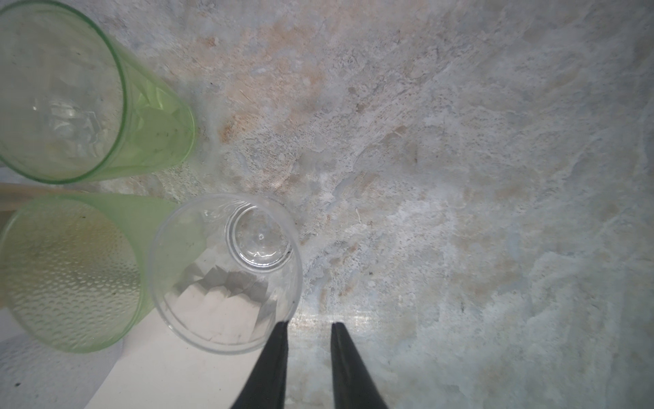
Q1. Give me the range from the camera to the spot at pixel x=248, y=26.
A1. I'd estimate 17.0cm.

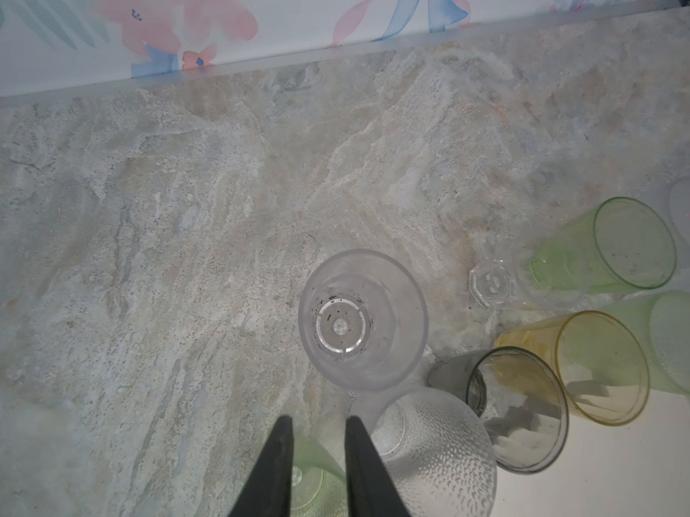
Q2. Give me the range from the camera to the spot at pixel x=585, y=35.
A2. I'd estimate 43.6cm.

